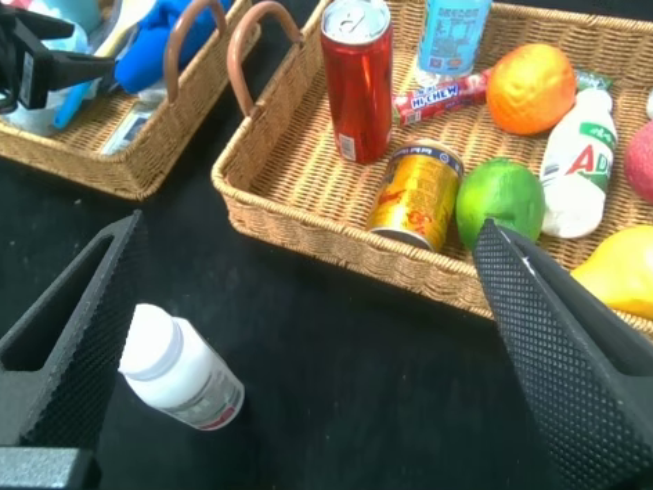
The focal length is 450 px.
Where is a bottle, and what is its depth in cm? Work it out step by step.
Location: (180, 373)
Edges: (161, 411), (200, 334)
Size in the image = √((200 - 161)² + (411 - 334)²) = 86 px
True size ≈ 5.3 cm
Distance from the camera = focal length · true size / size in the image = 450 · 5.3 / 86 = 27.7 cm
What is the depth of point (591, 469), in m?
0.078
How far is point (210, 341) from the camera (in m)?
0.396
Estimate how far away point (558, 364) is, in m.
0.090
